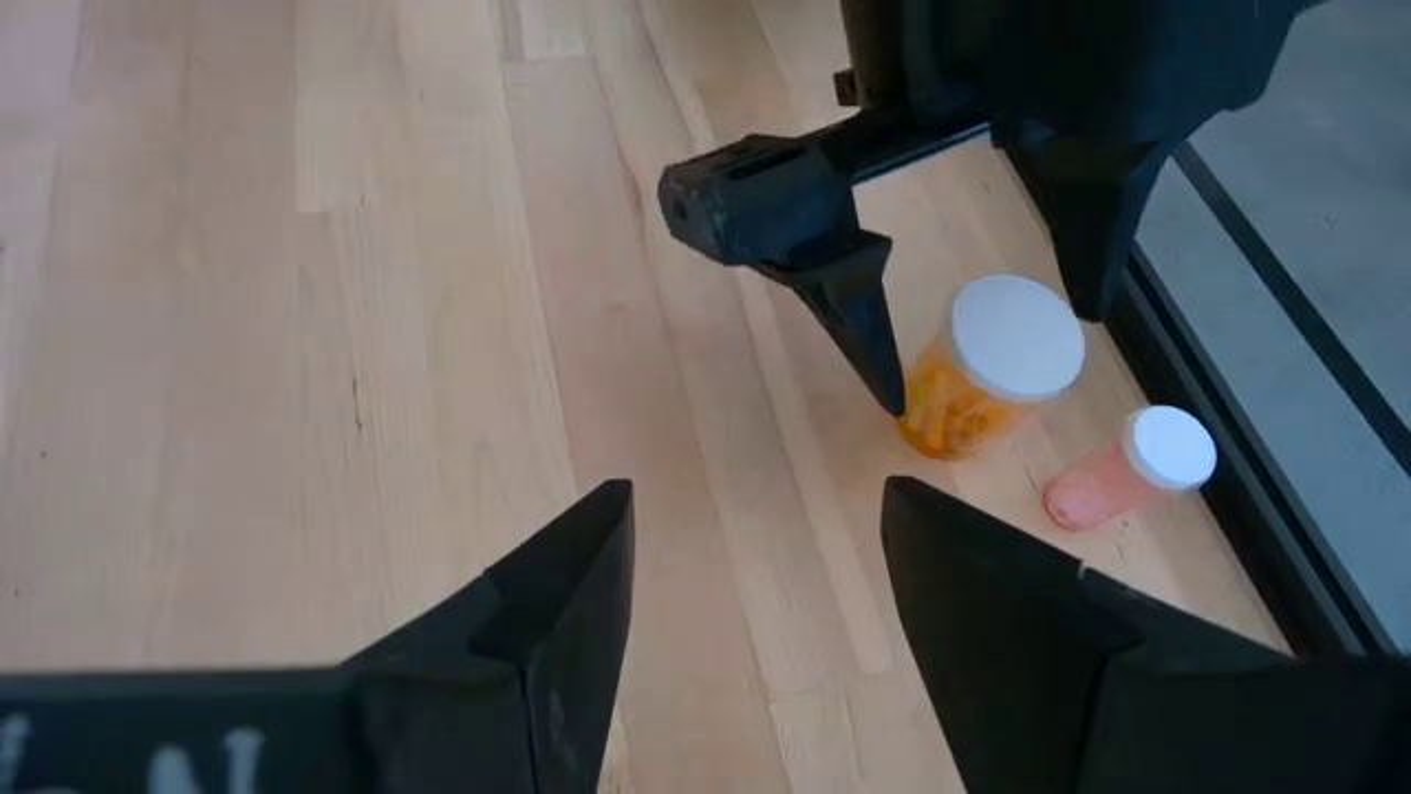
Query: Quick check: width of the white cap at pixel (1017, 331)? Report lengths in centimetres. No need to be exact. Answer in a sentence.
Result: In reality, the white cap at pixel (1017, 331) is 4 centimetres wide.
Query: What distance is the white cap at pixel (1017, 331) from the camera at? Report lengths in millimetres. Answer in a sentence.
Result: From where the picture was taken, the white cap at pixel (1017, 331) is about 230 millimetres away.
